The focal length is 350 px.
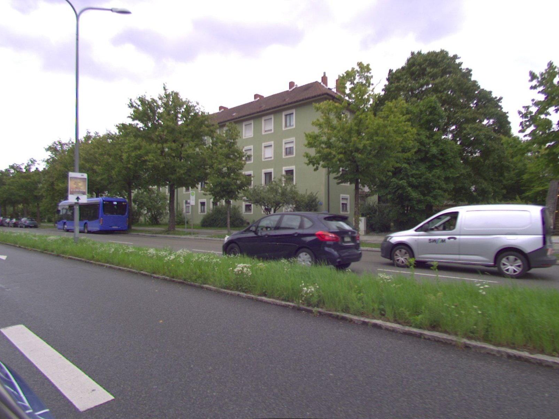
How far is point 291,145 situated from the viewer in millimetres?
36496

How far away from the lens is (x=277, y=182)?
3759cm

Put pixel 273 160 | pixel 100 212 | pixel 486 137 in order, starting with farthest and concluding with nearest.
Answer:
pixel 273 160 → pixel 100 212 → pixel 486 137

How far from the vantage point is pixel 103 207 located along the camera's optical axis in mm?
31730

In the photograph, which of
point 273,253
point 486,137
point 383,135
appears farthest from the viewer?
point 486,137

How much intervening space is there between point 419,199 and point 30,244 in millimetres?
20300

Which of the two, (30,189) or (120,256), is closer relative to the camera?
(120,256)

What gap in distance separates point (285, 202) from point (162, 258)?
72.8 ft

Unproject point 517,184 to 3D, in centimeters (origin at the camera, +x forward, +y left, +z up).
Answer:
(4351, -3033, 312)

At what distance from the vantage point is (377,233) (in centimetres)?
743

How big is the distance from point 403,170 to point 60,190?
3787 centimetres

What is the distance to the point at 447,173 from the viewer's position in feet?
70.6

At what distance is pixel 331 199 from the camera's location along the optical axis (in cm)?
3422

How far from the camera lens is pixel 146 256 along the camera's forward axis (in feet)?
29.7

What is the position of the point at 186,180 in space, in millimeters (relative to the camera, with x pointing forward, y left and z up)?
(28018, 7394, 2253)

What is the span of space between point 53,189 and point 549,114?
51.4m

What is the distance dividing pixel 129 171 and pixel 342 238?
1119 inches

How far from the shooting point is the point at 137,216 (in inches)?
2087

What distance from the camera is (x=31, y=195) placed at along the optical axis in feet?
186

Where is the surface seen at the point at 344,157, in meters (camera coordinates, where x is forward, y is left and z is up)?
(16.00, -3.03, 2.34)

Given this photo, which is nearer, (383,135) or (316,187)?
(383,135)

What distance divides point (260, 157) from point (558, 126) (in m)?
30.0

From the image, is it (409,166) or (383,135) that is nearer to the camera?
(383,135)
